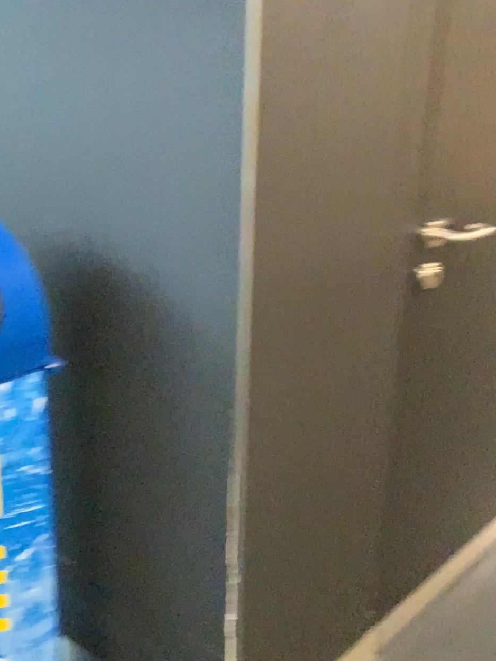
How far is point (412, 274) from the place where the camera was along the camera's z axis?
1.67 meters

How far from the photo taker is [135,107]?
1355 millimetres

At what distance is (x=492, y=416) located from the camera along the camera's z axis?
7.13 ft

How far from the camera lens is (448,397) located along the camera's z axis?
1.94 m

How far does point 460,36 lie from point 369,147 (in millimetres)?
337

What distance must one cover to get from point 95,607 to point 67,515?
0.68 ft

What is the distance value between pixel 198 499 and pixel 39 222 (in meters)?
0.60

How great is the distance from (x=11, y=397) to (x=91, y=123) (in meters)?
0.48

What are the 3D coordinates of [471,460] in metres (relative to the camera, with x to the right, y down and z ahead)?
(0.57, 0.33, 2.14)

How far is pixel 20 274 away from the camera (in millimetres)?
1362

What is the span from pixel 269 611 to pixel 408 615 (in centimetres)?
67

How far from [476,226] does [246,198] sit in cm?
78

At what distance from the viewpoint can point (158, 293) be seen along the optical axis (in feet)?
4.65

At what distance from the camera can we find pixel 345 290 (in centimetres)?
150

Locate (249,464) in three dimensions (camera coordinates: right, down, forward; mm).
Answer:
(4, 224, 1392)

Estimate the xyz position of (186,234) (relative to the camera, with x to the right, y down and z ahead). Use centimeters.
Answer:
(-10, -15, 134)

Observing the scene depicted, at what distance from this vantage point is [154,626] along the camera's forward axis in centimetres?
165

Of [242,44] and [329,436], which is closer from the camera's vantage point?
[242,44]

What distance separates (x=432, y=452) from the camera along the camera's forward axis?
1956 mm
